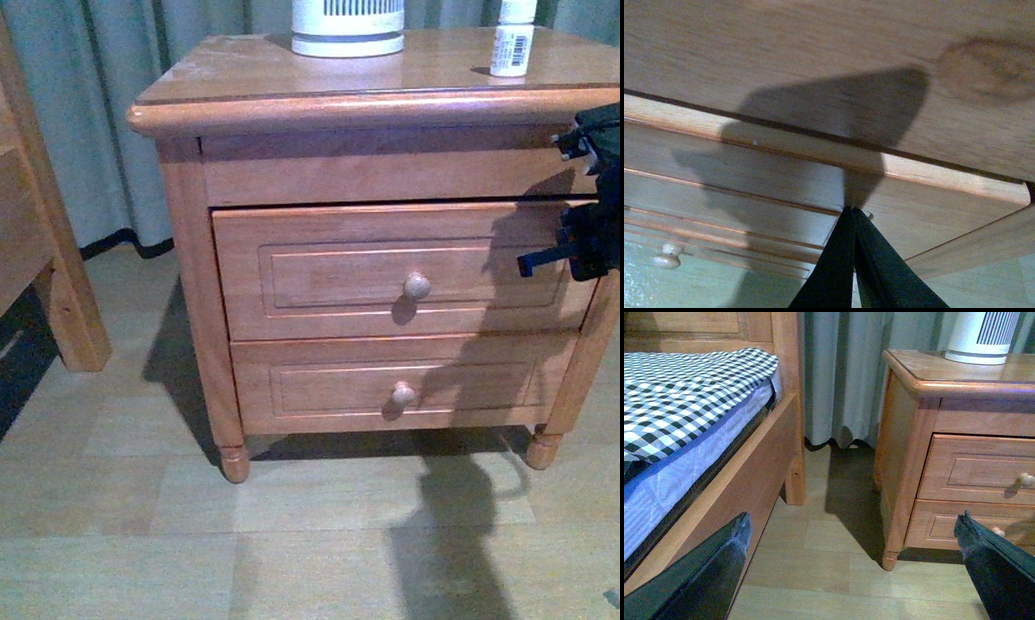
When the spot at pixel [1006, 524] and the spot at pixel [828, 450] are compared by distance to the camera, the closer is the spot at pixel [1006, 524].
When the nightstand at [907, 439] and the checked cover at [682, 389] are compared by distance to the camera, the closer is the checked cover.
When the spot at pixel [973, 503] and the spot at pixel [893, 575] are compared by distance to the camera, the closer is the spot at pixel [973, 503].
When the spot at pixel [856, 390] and the spot at pixel [694, 353] are compared by distance to the camera, the closer is the spot at pixel [694, 353].
